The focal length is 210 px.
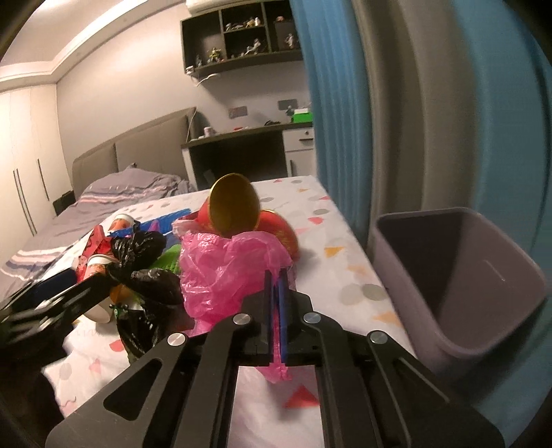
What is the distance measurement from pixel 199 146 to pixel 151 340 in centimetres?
155.1

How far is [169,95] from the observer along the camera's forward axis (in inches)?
61.72

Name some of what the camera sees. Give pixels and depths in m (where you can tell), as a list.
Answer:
- grey bin (459, 276)
- pink plastic bag (226, 269): 0.122 m

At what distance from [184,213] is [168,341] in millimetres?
368

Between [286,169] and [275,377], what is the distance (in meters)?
1.429

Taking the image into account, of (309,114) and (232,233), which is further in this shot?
(309,114)

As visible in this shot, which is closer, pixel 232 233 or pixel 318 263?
pixel 232 233

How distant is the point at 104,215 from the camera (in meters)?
1.085

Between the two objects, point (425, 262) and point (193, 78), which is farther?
point (193, 78)

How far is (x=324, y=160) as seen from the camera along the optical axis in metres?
1.156

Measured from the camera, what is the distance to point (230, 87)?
1.594m

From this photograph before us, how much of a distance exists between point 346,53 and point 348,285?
0.594m

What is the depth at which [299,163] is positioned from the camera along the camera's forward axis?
54.66 inches

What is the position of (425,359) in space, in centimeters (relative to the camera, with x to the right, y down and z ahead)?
(12.9, 11.5, 12.2)

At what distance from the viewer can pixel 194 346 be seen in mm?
68

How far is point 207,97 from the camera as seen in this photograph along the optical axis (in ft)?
5.327

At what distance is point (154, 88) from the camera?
4.948 feet

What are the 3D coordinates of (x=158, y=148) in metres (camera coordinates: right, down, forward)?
(-1.023, -0.672, 1.570)
